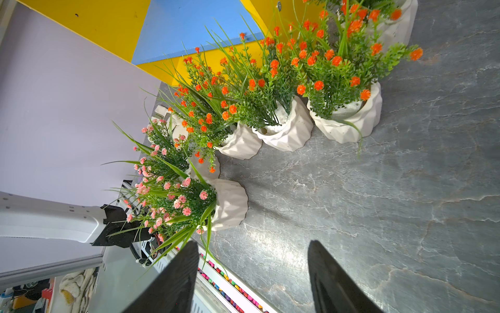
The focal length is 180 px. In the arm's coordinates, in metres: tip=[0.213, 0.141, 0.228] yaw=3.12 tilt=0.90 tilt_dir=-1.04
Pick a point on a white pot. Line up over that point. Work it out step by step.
White pot: at (339, 132)
Where the gripper would land: (330, 221)
Offset right in the image ≈ 0.034 m
Offset up in the image ≈ 0.110 m
Image right, in the arm's axes = (cos(yaw), sin(yaw)) = (cos(3.12), sin(3.12)) = (-1.000, 0.022)
Image up, in the arm's axes = (-sin(yaw), cos(yaw)) = (-0.022, -1.000)
Move = offset right × image right + offset up × image up = 0.034 × (-1.000, 0.022) + 0.110 × (-0.022, -1.000) = (-0.036, -0.109) m
Target = tip + move = (0.213, 0.141) + (-0.036, -0.109) = (0.177, 0.032) m
Length of the move = √((-0.036)² + (-0.109)²) = 0.115 m
Lined up before the move (within 0.02 m)? 0.115 ≥ 0.02, so no
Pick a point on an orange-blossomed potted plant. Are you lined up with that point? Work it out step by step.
Orange-blossomed potted plant: at (339, 73)
Where the gripper would land: (330, 221)
Offset right in the image ≈ 0.047 m
Offset up in the image ≈ 0.136 m
Image right, in the arm's axes = (cos(yaw), sin(yaw)) = (cos(3.12), sin(3.12)) = (-1.000, 0.022)
Image up, in the arm's axes = (-sin(yaw), cos(yaw)) = (-0.022, -1.000)
Move = offset right × image right + offset up × image up = 0.047 × (-1.000, 0.022) + 0.136 × (-0.022, -1.000) = (-0.050, -0.135) m
Target = tip + move = (0.213, 0.141) + (-0.050, -0.135) = (0.163, 0.006) m
Length of the move = √((-0.050)² + (-0.135)²) = 0.144 m
Lined up (within 0.02 m)? 0.144 ≥ 0.02, so no
